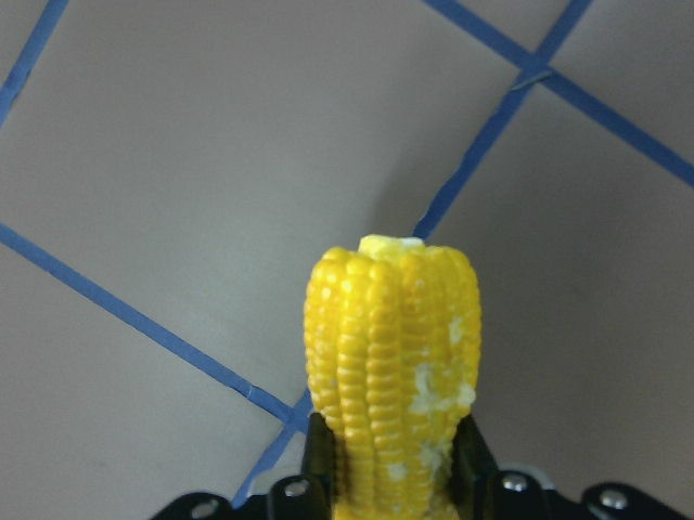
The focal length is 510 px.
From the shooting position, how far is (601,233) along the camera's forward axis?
0.254 metres

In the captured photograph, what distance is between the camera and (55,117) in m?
0.248

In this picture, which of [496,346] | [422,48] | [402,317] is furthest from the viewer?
[496,346]

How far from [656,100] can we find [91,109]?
0.272 m

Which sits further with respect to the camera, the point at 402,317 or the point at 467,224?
the point at 467,224

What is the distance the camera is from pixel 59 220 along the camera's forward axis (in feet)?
0.843

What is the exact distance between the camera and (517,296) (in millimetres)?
260

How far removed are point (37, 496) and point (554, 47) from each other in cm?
36.2

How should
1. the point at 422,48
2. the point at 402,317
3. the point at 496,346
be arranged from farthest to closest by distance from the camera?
1. the point at 496,346
2. the point at 422,48
3. the point at 402,317

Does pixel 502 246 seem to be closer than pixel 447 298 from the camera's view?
No

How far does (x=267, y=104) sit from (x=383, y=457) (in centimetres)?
17.1

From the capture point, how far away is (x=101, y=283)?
0.262 metres

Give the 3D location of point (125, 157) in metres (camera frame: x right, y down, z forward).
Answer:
(-0.114, -0.050, 0.251)

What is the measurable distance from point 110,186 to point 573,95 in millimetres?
230

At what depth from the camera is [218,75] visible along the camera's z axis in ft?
0.798

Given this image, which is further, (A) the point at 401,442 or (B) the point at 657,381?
(B) the point at 657,381

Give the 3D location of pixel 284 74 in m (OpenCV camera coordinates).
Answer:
(-0.034, -0.088, 0.243)

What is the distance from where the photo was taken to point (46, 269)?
26.1 cm

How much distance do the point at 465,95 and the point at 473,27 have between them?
31 mm

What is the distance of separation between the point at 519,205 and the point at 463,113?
5.3 cm

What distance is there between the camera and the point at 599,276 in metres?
0.258

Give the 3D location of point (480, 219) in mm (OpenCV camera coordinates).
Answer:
(62, -20, 253)

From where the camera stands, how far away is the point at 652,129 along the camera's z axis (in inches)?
9.57
